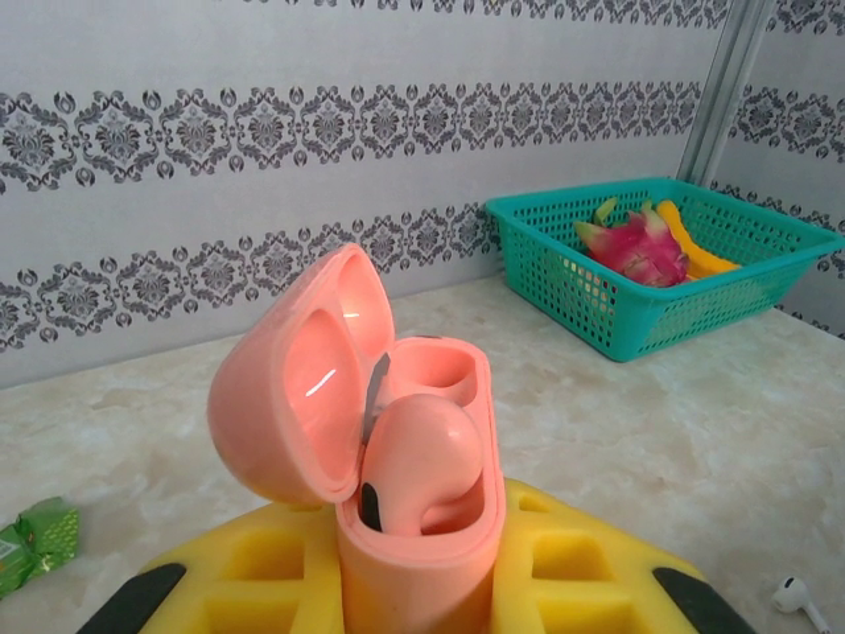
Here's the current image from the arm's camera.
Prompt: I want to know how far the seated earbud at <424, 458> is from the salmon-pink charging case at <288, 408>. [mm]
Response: 17 millimetres

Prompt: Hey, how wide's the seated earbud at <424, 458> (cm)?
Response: 1.4 centimetres

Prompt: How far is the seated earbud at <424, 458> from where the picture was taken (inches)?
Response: 2.4 inches

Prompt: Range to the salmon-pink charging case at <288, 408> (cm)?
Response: 5.5 centimetres

